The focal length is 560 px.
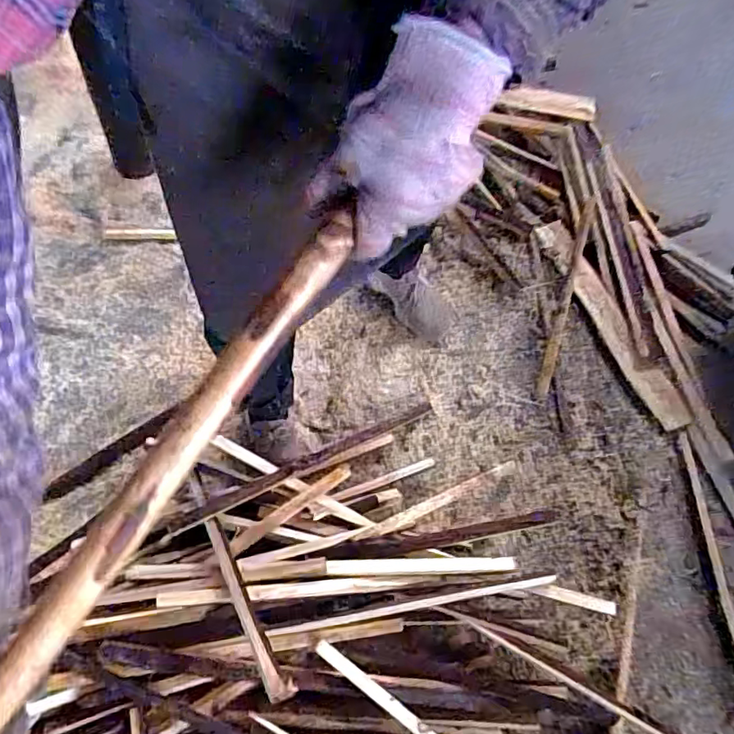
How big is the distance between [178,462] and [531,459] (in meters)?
0.736

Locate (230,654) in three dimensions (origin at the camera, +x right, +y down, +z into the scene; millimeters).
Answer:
(-167, 352, 644)

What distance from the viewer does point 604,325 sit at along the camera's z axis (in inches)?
44.03

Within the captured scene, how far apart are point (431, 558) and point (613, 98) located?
129.4 centimetres

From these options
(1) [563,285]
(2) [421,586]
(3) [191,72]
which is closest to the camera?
(3) [191,72]

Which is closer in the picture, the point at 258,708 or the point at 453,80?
the point at 453,80

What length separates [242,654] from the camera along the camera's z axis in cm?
64.8

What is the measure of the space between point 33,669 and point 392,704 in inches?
18.54

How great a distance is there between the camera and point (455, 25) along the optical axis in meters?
0.312

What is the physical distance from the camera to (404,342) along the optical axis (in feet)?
3.449

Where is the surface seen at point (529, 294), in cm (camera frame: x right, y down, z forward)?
(32.2, -13.9, 114.8)

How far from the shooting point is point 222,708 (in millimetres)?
655

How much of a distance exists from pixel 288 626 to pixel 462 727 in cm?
27.3

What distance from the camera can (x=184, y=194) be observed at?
514 millimetres

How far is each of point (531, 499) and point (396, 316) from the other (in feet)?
1.347

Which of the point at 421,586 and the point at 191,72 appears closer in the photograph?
the point at 191,72

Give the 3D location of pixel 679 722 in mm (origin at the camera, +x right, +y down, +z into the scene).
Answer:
(438, 500, 757)

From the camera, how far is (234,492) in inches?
28.93

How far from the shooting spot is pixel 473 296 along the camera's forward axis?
1.139 metres

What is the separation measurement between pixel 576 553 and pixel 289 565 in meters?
0.469

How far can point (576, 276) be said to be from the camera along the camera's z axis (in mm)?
1174

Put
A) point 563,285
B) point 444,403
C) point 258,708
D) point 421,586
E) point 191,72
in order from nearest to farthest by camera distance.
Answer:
1. point 191,72
2. point 258,708
3. point 421,586
4. point 444,403
5. point 563,285

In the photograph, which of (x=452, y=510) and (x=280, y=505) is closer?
(x=280, y=505)
